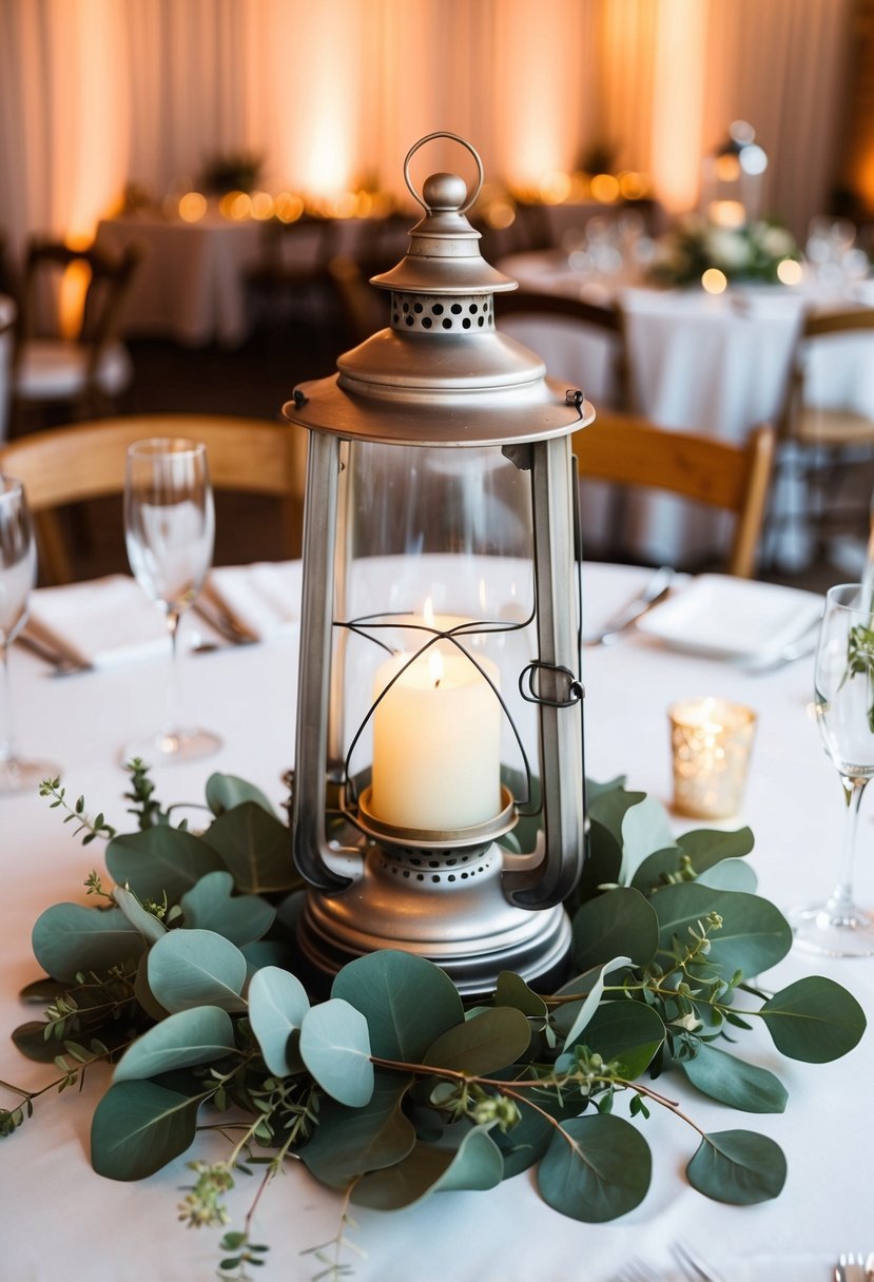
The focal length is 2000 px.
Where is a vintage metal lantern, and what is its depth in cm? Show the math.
Position in the image: (438, 634)
Endpoints: (424, 140), (469, 992)
Apparent size = √((469 - 424)² + (992 - 140)²) = 853 px
Actual size ≈ 40.7 cm
Distance = focal length · actual size / apparent size = 2000 · 40.7 / 853 = 95.4 cm
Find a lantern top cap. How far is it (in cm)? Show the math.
Position in the image: (444, 237)
Endpoints: (442, 131), (445, 294)
Apparent size = √((445 - 442)² + (294 - 131)²) = 163 px
Actual size ≈ 7.4 cm
Distance = focal length · actual size / apparent size = 2000 · 7.4 / 163 = 90.8 cm
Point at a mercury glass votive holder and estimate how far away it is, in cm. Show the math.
Position in the image: (711, 755)
Endpoints: (707, 818), (713, 698)
Apparent size = √((713 - 707)² + (818 - 698)²) = 120 px
Actual size ≈ 7.0 cm
Distance = focal length · actual size / apparent size = 2000 · 7.0 / 120 = 116.7 cm
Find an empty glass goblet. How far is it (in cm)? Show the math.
Position in the image: (171, 561)
Endpoints: (166, 438), (176, 760)
Apparent size = √((176 - 166)² + (760 - 438)²) = 322 px
Actual size ≈ 20.3 cm
Distance = focal length · actual size / apparent size = 2000 · 20.3 / 322 = 126.1 cm
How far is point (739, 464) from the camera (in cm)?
177.1
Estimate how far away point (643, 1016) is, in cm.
90.4
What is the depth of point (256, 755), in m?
1.243
